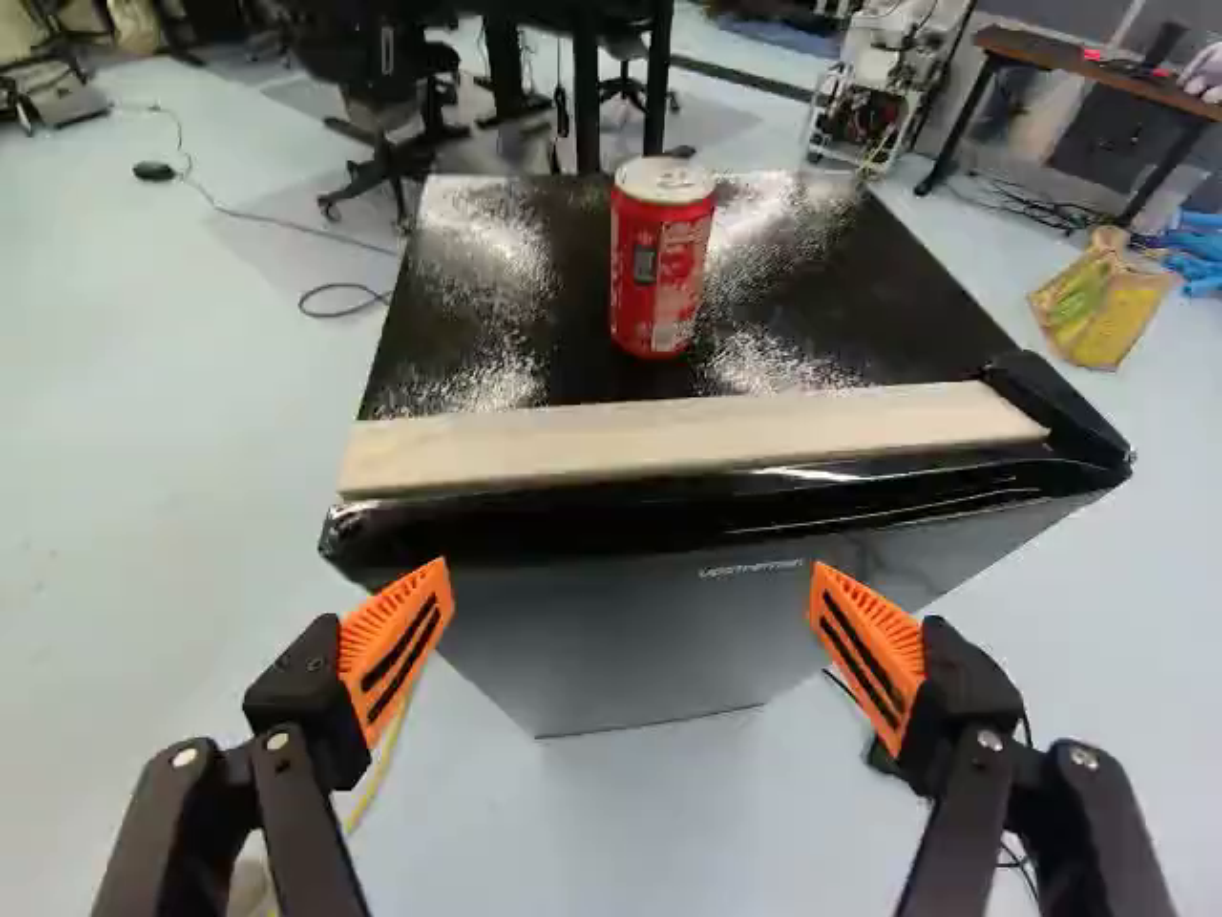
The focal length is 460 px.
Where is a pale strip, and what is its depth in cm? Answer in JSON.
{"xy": [688, 438], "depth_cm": 27.6}
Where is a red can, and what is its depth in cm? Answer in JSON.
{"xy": [663, 270], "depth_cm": 25.8}
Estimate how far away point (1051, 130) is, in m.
2.348
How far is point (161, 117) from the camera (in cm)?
257.1
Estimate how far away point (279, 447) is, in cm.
122.3
